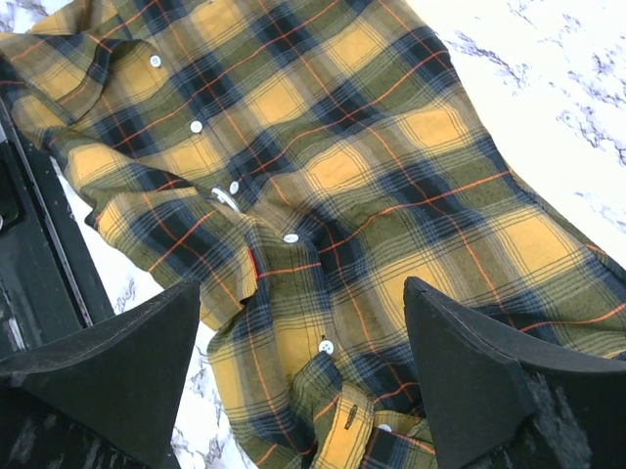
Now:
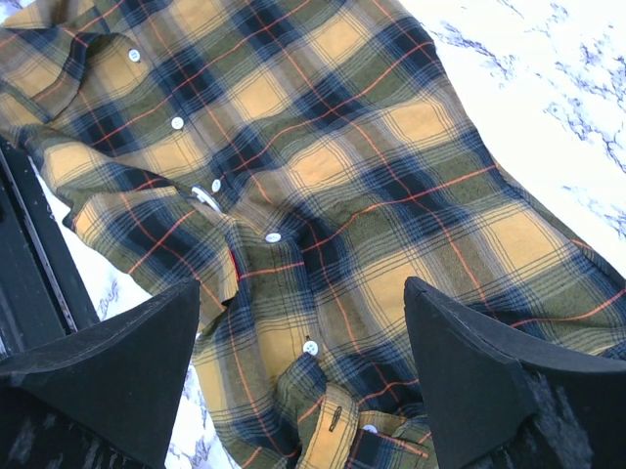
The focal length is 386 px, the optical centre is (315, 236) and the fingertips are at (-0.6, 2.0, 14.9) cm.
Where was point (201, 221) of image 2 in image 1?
[221, 221]
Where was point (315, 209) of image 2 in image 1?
[333, 211]
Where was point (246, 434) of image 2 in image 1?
[263, 431]
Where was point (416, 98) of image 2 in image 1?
[431, 104]
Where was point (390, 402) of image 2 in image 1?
[404, 402]
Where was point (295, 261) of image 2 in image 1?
[313, 261]
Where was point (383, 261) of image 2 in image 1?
[400, 262]
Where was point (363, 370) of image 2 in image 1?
[378, 370]
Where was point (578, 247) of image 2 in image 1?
[592, 252]
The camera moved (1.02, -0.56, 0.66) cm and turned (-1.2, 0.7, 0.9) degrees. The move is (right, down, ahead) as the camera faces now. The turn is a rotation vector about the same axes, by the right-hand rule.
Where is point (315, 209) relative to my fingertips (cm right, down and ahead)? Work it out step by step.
Match in image 1: (333, 211)
Lens distortion: small
Corrected for the turn = (333, 211) rotated by (1.2, -0.7, -0.9) degrees = (328, 203)
Parallax in x = 328 − 315 = 13 px
Pixels from centre = 328 − 315 = 13 px
Depth = (focal length × move right − pixels from centre × move ahead) / parallax = (386 × 1.02 − 13 × 0.66) / 13 = (393.72 − 8.58) / 13 = 385.14 / 13 = 29.6 cm
Right of the camera = (x − centre x) × depth / focal length = (315 − 315) × 29.6 / 386 = 0.0 cm
Down from the camera = (y − centre y) × depth / focal length = (209 − 236) × 29.6 / 386 = -2.1 cm
From the fingertips = (right, down, depth) − fingertips = (0.0, -2.1, 29.6) − (-0.6, 2.0, 14.9) = (0.6, -4.1, 14.7) cm
Between the fingers? no
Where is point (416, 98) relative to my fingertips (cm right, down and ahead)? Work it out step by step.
Match in image 1: (431, 104)
Lens distortion: small
Corrected for the turn = (431, 104) rotated by (1.2, -0.7, -0.9) degrees = (425, 94)
Parallax in x = 425 − 416 = 9 px, too small to triangulate
Estimated depth ≈ 35.1 cm
Right of the camera ≈ 9.2 cm
Down from the camera ≈ -12.7 cm
From the fingertips = (right, down, depth) − fingertips = (9.2, -12.7, 35.1) − (-0.6, 2.0, 14.9) = (9.8, -14.7, 20.2) cm
Between the fingers? no
